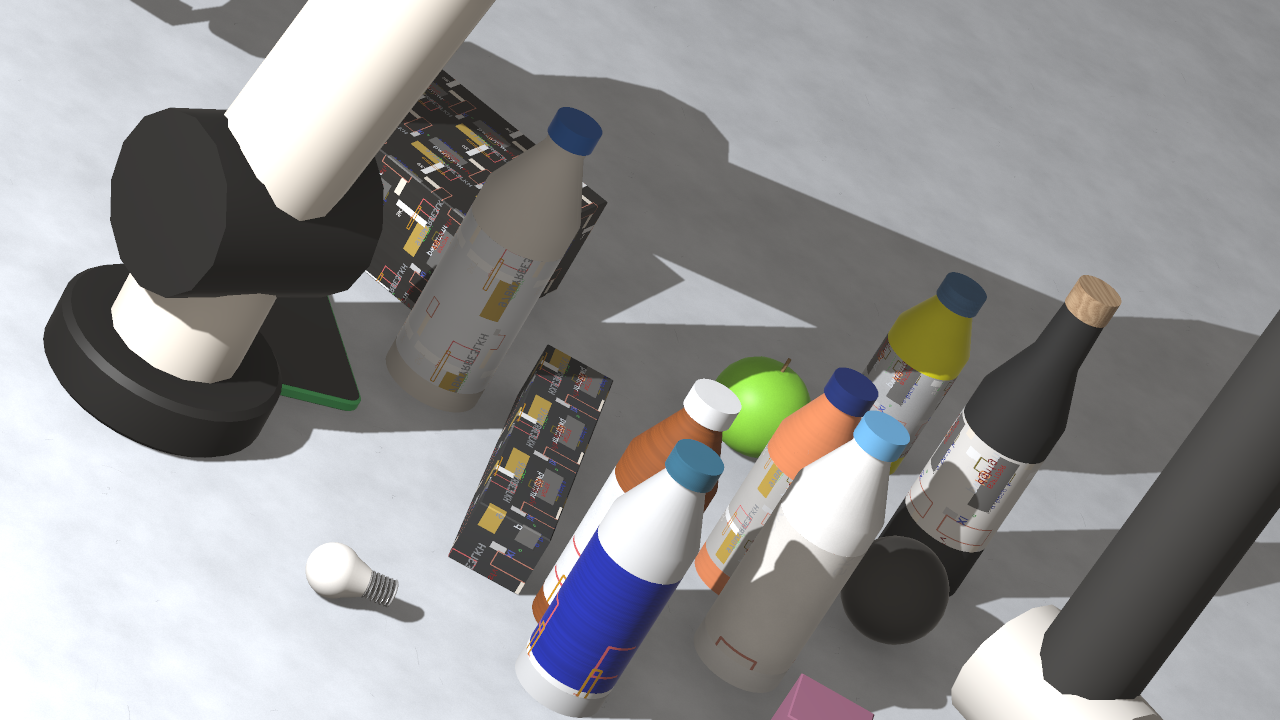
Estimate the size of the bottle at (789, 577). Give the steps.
Physical span ≈ 19.1 cm
Edge pixels: (723, 679), (893, 418)
Span in pixels = sqrt((893 - 723)^2 + (679 - 418)^2) = 311 px
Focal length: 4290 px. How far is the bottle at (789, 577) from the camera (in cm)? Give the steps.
Depth = focal length * physical span / span in pixels = 4290 * 19.1 / 311 = 263.5 cm
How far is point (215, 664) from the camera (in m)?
2.296
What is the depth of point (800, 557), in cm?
247.5
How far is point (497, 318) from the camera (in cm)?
257.3
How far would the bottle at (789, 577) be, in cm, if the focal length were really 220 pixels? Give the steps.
Depth = focal length * physical span / span in pixels = 220 * 19.1 / 311 = 13.5 cm
